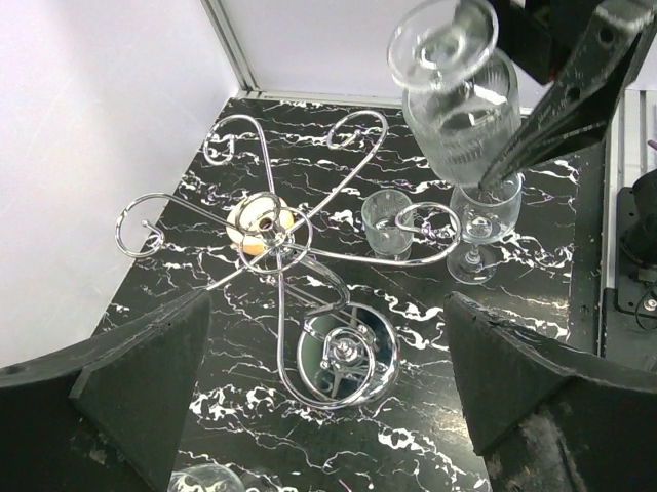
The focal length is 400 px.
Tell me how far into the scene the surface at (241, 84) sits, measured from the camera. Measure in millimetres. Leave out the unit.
927

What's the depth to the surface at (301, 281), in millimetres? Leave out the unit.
638

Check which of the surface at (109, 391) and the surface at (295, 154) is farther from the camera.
surface at (295, 154)

